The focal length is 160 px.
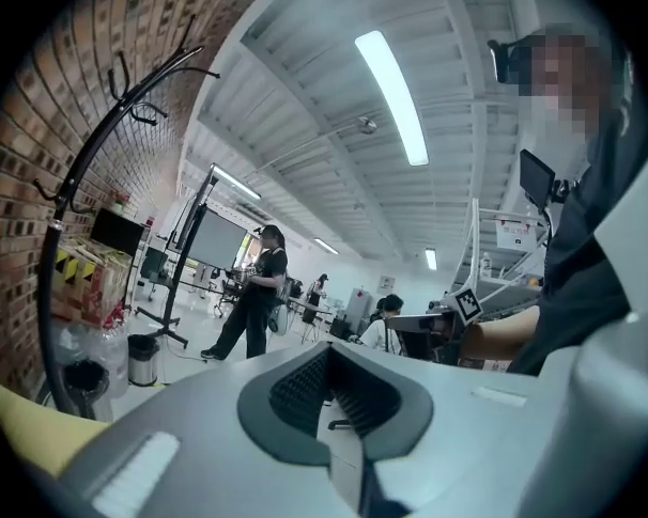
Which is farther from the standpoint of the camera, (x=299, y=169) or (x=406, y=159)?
(x=299, y=169)

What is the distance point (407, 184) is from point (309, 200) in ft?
6.774

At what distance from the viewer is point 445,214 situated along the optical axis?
2.286 metres

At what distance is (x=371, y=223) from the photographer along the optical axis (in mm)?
3502

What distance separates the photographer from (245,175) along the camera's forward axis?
317.5cm

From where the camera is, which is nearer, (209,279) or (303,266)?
(209,279)

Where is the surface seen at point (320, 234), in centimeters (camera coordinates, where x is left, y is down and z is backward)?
(11.8, -76.6, -495.5)

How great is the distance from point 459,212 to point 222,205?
589.4 centimetres

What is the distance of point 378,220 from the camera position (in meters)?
2.958

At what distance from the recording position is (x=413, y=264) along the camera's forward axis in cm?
419.8

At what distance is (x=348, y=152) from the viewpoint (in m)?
1.933

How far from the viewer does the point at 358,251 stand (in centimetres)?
453.7

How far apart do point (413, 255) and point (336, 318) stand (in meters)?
2.848

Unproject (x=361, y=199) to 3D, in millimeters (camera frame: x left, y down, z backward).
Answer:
(-680, -1088, -2773)

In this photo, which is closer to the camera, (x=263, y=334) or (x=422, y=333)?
(x=422, y=333)

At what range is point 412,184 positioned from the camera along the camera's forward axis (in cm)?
204.5

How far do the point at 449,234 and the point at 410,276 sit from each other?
1700 mm

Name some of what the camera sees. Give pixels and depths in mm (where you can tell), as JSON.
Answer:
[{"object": "standing person", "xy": [255, 296], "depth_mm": 1411}, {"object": "coat rack", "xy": [45, 312]}]
